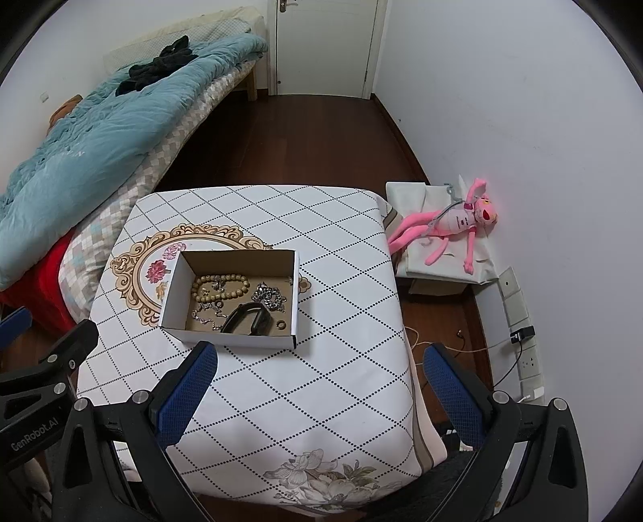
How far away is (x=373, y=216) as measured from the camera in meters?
0.48

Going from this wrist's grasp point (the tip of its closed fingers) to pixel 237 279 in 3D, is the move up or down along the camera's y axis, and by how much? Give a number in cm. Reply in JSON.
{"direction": "up", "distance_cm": 2.6}

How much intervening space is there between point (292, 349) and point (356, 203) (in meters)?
0.32

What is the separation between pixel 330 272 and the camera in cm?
40.6

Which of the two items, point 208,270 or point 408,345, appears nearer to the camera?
point 208,270

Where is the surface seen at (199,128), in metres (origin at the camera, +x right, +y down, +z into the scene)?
(-0.899, -1.083, 1.471)

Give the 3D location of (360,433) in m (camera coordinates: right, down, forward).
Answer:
(0.055, 0.217, 0.281)

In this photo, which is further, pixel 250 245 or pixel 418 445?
pixel 250 245

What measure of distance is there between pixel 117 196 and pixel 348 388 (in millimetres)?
680

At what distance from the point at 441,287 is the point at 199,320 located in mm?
745

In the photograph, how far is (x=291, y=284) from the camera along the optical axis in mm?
385

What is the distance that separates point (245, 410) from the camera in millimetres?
288

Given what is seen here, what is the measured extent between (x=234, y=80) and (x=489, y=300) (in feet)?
5.54

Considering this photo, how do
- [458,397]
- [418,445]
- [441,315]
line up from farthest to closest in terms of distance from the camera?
1. [441,315]
2. [418,445]
3. [458,397]

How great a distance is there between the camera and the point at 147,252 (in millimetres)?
401

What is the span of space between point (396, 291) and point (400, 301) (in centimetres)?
51.1

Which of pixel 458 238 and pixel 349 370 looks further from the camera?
pixel 458 238

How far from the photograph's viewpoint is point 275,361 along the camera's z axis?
328 millimetres

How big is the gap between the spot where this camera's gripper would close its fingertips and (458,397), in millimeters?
76

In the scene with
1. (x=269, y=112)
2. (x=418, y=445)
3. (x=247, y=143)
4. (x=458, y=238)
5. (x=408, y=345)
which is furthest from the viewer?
(x=269, y=112)

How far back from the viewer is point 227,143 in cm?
135.7

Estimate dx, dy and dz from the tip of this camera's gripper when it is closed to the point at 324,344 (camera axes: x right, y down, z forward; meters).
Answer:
(0.006, 0.066, 0.216)

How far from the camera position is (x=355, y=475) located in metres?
0.25

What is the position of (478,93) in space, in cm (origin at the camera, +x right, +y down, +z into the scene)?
(59.7, -67.6, 59.9)

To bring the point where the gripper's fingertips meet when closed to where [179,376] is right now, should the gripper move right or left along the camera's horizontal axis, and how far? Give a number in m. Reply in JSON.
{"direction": "left", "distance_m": 0.053}

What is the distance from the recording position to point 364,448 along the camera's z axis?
10.61 inches

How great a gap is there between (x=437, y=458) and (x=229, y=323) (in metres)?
0.38
